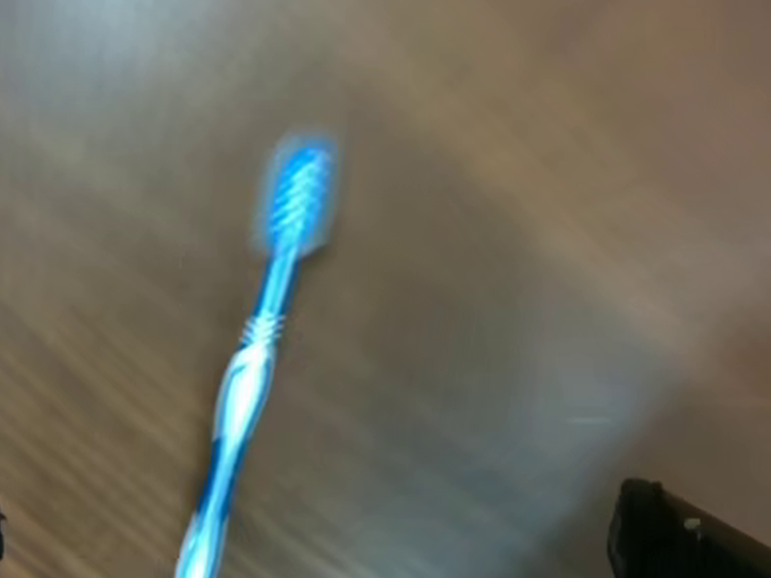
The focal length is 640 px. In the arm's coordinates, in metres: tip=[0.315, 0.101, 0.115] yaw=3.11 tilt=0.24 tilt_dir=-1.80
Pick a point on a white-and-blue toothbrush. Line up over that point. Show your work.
White-and-blue toothbrush: at (290, 229)
Where the gripper would land: (286, 303)
Gap right in the picture ≈ 0.001 m
Gap up in the picture ≈ 0.026 m
Picture right, in the arm's axes = (cos(yaw), sin(yaw)) = (cos(3.11), sin(3.11)) = (-1.000, 0.032)
Picture up, in the arm's axes = (-sin(yaw), cos(yaw)) = (-0.032, -1.000)
Move = gap right × picture right + gap up × picture up = 0.001 × (-1.000, 0.032) + 0.026 × (-0.032, -1.000) = (-0.002, -0.026) m
New position = tip + move = (0.315, 0.101) + (-0.002, -0.026) = (0.313, 0.075) m
Distance to move = √((-0.002)² + (-0.026)²) = 0.026 m
Lined up to begin with (within 0.02 m)? 0.026 ≥ 0.02, so no
